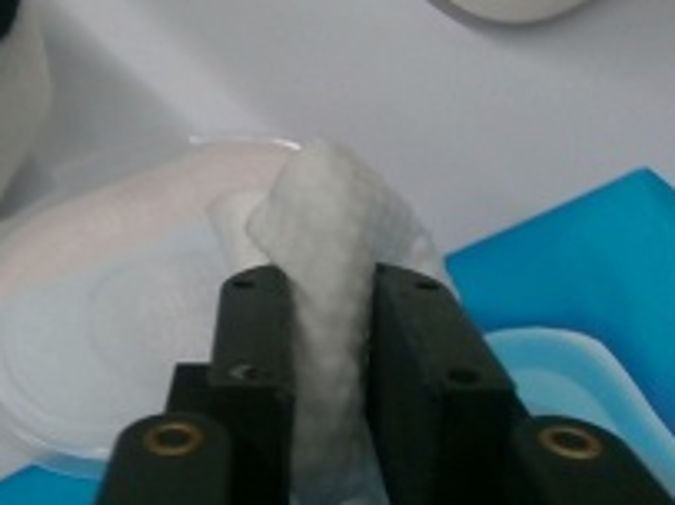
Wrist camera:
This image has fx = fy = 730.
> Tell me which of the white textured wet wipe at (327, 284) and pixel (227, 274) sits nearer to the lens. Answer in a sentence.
Of the white textured wet wipe at (327, 284) and pixel (227, 274), nearest the camera position is the white textured wet wipe at (327, 284).
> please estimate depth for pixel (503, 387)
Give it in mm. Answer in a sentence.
The depth of pixel (503, 387) is 75 millimeters.
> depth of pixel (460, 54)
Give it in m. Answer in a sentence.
Pixel (460, 54) sits 0.263 meters from the camera.
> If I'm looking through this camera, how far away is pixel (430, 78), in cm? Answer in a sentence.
Along the camera's viewing axis, pixel (430, 78) is 25.6 centimeters out.
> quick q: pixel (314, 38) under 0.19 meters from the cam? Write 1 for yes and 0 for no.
0
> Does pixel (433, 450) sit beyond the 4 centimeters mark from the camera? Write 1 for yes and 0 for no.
1
